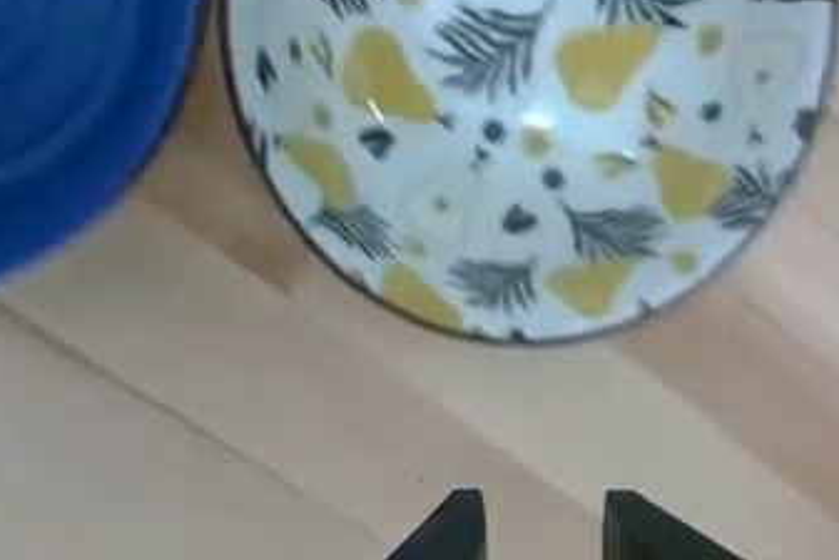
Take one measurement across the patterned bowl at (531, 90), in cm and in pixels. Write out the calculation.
Real size ≈ 11.1 cm
Opposite edges: (247, 134), (810, 134)
Size in the image = 810 − 247 = 563 px
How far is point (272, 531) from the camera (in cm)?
22.9
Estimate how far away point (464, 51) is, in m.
0.194
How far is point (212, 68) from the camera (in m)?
0.196
